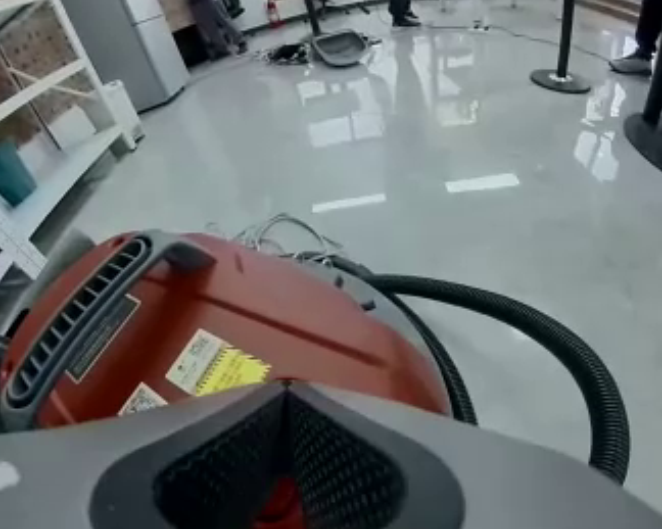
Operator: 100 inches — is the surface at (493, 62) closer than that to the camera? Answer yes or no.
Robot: yes
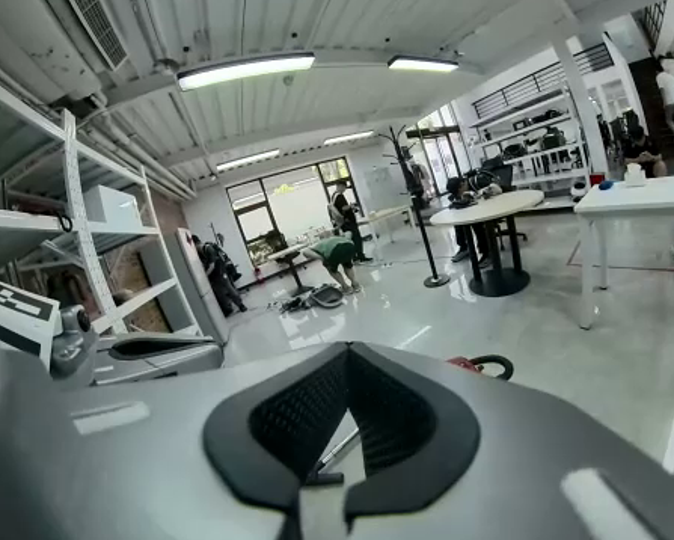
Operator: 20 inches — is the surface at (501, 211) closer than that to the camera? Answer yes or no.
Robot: no
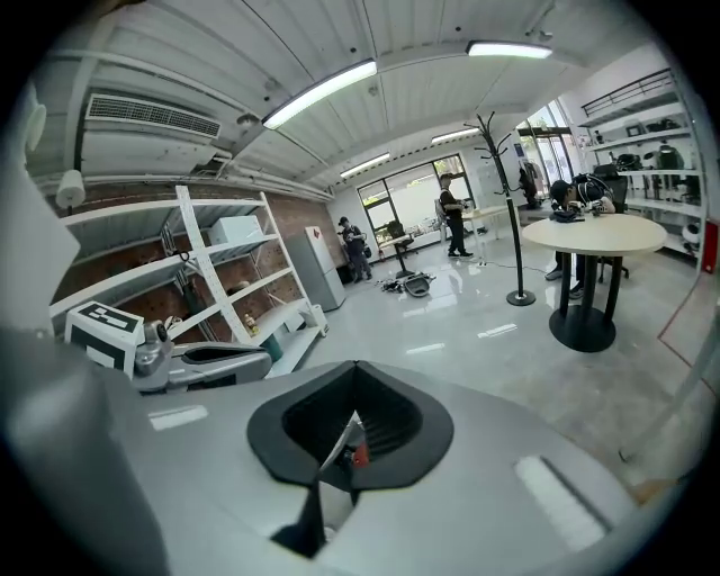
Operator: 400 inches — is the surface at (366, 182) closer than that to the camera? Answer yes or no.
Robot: yes
